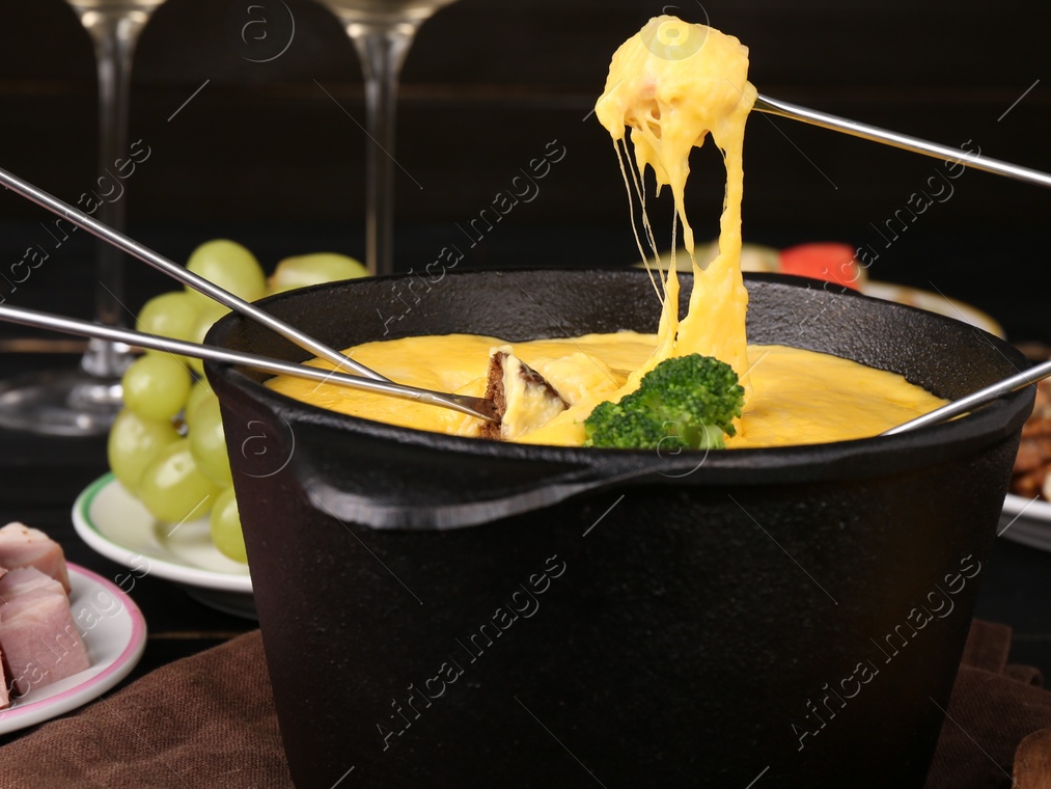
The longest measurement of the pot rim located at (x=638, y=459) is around 6.5 inches.
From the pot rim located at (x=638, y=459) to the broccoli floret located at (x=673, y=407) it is 2.0 inches.
